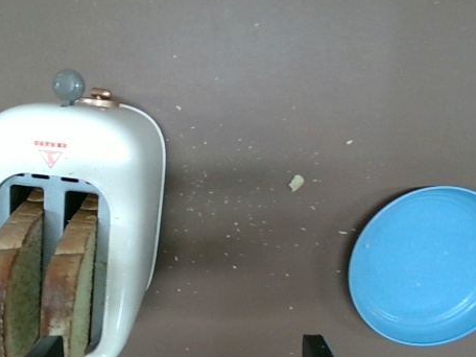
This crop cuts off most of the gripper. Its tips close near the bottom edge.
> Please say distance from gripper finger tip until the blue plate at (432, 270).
0.428 m.
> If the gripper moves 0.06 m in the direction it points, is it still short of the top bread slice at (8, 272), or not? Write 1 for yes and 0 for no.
1
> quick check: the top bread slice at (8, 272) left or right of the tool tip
Left.
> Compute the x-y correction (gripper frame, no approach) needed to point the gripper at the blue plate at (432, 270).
Right: 0.279 m, down: 0.062 m.
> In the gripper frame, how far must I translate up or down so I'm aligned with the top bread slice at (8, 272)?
Up: 0.005 m.
